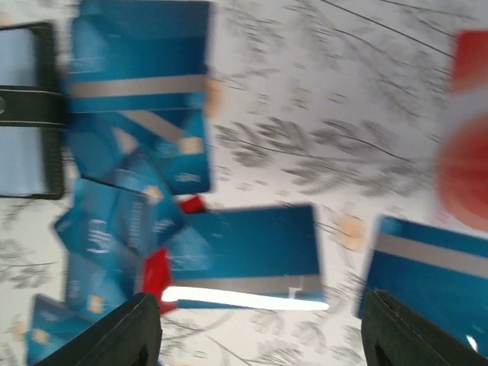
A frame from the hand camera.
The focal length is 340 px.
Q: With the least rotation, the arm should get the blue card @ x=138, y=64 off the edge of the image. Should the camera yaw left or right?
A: right
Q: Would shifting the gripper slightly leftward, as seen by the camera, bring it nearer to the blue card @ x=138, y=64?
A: yes
